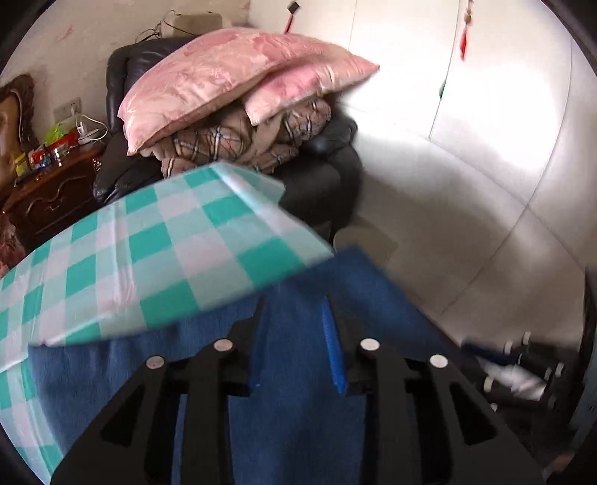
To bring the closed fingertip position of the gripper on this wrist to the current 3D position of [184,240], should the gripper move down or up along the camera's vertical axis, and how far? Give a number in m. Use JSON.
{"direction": "up", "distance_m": 0.042}

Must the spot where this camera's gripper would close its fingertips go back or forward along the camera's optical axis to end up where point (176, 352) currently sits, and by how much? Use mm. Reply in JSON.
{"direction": "forward", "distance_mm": 32}

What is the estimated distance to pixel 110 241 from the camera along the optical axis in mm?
278

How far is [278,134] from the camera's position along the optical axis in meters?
0.608

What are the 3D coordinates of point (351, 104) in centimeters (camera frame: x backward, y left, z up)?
(-78.9, -21.7, 57.2)

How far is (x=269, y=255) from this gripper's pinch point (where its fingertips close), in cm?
15.9

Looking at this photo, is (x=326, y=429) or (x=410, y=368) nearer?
(x=410, y=368)

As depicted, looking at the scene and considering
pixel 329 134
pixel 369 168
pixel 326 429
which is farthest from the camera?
pixel 369 168

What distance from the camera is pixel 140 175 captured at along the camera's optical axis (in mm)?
455

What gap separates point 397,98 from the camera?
64.4cm

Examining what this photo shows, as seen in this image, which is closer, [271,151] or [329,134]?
[271,151]

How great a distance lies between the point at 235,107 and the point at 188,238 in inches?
16.03

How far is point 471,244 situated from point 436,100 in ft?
1.712

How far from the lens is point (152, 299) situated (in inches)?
8.82

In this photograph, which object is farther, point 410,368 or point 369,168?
point 369,168

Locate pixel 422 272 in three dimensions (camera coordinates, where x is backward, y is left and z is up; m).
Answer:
(-0.899, -0.543, -0.115)

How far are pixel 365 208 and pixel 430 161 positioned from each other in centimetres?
38.2

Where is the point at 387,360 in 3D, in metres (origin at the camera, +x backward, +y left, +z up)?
(-0.063, -0.029, -0.036)

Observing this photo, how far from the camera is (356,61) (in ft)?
2.012

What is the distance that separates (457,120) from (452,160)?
14.4 centimetres

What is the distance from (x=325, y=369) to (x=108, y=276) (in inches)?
11.62

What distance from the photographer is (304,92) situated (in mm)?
546

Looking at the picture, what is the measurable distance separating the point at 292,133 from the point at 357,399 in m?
0.666

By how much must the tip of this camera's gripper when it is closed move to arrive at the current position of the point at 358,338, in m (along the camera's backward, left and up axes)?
(0.052, -0.023, 0.001)

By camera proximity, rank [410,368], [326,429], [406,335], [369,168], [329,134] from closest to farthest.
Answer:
[410,368] → [326,429] → [406,335] → [329,134] → [369,168]

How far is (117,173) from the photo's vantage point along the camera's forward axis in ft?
1.624

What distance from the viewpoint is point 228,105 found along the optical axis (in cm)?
50.2
